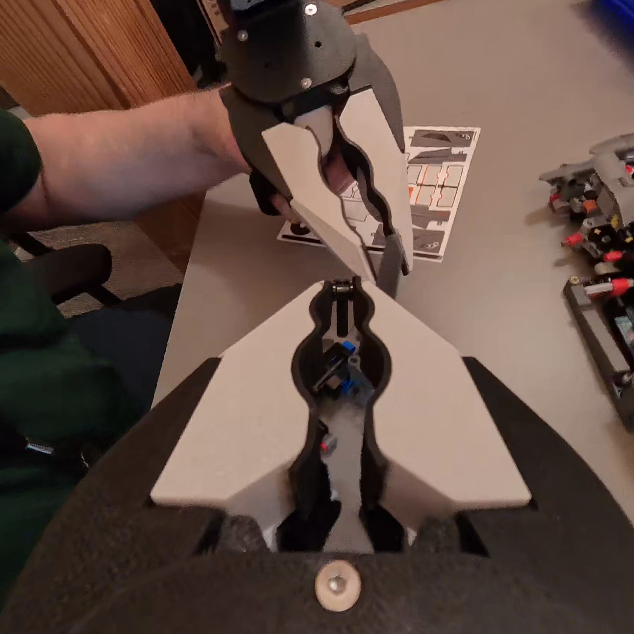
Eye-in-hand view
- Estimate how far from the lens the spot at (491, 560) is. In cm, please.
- About 5 centimetres from the camera.
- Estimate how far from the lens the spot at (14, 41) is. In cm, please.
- About 49 centimetres from the camera.
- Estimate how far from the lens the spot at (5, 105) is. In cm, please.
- About 231 centimetres from the camera.
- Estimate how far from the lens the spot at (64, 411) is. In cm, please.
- About 30 centimetres from the camera.
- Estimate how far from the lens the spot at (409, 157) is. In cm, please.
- About 36 centimetres from the camera.
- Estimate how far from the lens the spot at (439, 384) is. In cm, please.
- About 8 centimetres from the camera.
